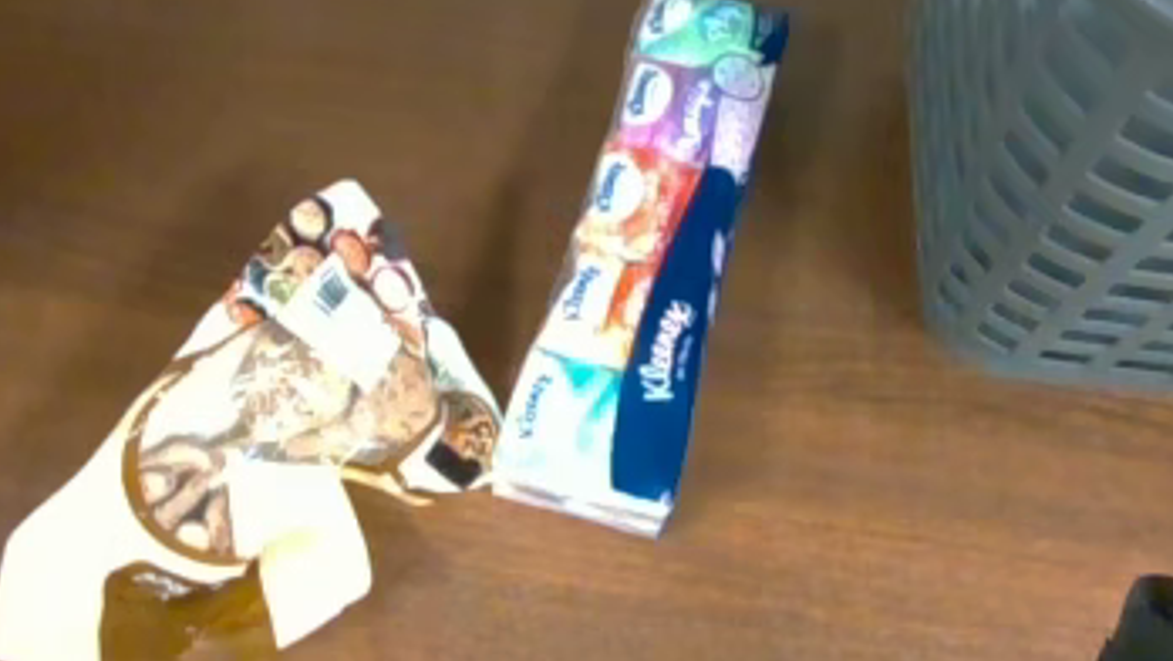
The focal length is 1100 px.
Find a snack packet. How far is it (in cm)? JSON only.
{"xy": [183, 564], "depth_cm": 42.3}
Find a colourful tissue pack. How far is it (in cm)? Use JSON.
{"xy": [601, 403], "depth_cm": 44.0}
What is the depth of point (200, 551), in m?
0.425
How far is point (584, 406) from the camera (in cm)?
44.0
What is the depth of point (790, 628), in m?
0.454
